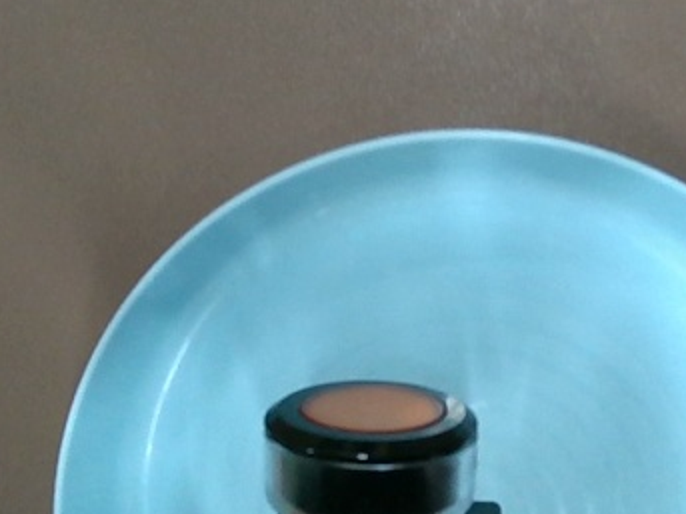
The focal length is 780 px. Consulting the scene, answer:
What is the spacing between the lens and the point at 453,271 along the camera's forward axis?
176mm

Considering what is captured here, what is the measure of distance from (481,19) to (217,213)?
0.239 ft

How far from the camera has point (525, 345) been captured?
175mm

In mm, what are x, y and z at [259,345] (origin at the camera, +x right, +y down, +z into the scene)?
(-19, 21, 185)

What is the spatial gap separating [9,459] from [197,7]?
121 millimetres

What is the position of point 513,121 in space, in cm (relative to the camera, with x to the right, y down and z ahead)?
(3.9, -3.1, 17.5)

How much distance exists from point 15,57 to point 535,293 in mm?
134

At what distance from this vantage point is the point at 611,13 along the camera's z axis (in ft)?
0.554

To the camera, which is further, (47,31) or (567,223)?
(47,31)

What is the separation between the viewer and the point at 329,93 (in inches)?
7.14

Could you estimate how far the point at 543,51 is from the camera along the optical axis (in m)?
0.172

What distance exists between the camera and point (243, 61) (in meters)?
0.184

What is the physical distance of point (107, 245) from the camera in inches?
7.63

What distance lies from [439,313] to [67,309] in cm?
9.1

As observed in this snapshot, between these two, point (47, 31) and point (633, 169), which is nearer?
point (633, 169)

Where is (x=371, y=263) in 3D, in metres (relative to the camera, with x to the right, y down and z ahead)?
(0.007, 0.001, 0.178)

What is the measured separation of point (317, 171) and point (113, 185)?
55 mm

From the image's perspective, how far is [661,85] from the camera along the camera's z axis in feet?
0.553

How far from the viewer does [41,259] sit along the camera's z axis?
0.197 metres
